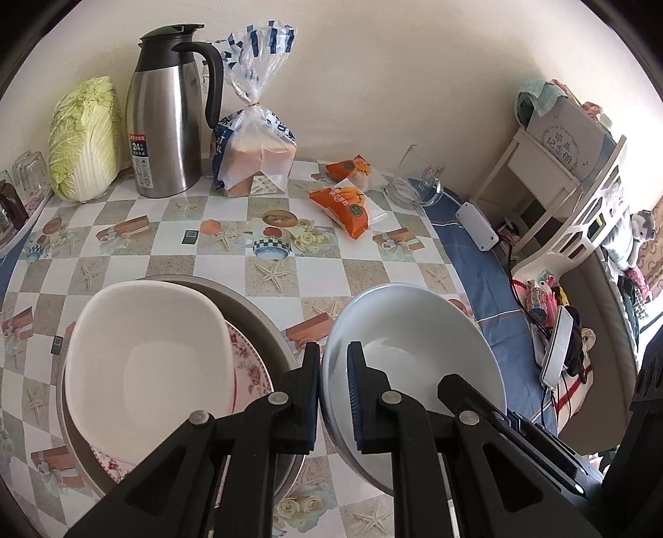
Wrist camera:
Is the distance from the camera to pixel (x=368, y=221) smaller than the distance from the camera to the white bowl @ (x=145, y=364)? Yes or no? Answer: no
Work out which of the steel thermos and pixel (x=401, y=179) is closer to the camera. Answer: the steel thermos
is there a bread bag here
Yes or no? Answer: yes
